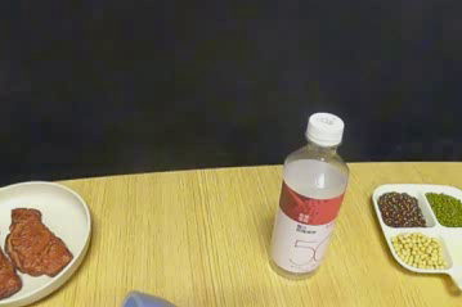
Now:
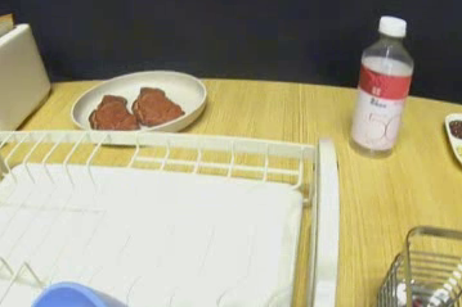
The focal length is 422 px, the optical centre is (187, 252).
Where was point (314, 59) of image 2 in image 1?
[212, 132]
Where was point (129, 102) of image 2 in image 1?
[1, 236]
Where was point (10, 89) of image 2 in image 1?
out of view
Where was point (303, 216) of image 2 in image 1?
out of view
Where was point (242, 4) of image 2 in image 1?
[116, 75]
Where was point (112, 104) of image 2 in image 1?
out of view
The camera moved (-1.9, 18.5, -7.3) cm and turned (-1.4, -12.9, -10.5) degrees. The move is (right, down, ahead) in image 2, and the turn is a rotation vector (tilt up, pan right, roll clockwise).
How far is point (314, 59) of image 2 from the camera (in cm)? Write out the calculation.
Match in image 1: (212, 132)
Lens distortion: too large to triangulate
Depth ≈ 63.5 cm
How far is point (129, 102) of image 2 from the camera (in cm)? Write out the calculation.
Match in image 1: (1, 236)
Lens distortion: too large to triangulate
Depth ≈ 61.4 cm
